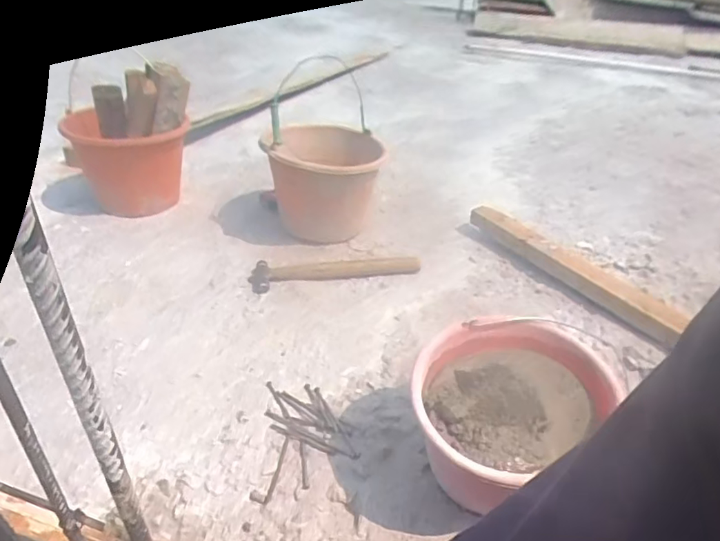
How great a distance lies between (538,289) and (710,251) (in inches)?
17.61

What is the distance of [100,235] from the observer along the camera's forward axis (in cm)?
129.2

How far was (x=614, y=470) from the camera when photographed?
0.206 metres

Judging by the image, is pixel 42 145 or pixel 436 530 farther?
pixel 42 145

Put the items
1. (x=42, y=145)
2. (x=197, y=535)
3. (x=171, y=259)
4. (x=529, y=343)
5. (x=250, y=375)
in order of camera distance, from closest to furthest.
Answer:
(x=197, y=535)
(x=529, y=343)
(x=250, y=375)
(x=171, y=259)
(x=42, y=145)

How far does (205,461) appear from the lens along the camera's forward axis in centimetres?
70.1

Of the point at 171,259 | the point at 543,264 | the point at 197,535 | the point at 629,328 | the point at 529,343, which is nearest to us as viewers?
the point at 197,535

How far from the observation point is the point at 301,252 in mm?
1162

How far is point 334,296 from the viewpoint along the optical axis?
40.69 inches

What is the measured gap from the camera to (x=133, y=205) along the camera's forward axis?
1384 millimetres

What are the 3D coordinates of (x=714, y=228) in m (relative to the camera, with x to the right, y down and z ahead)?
(0.838, -0.099, 1.232)

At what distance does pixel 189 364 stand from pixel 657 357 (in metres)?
0.797

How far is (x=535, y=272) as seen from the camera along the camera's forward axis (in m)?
1.071

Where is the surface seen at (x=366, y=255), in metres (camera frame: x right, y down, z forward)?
(0.014, -0.032, 1.139)

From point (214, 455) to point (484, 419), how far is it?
0.364 m

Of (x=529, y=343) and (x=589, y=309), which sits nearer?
(x=529, y=343)

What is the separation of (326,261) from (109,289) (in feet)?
1.525

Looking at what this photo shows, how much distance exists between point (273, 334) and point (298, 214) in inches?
15.64

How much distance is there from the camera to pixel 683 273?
43.03 inches

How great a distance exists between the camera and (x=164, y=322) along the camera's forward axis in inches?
36.96

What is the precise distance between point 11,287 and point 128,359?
37.2cm

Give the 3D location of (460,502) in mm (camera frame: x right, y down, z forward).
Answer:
(125, 288, 648)
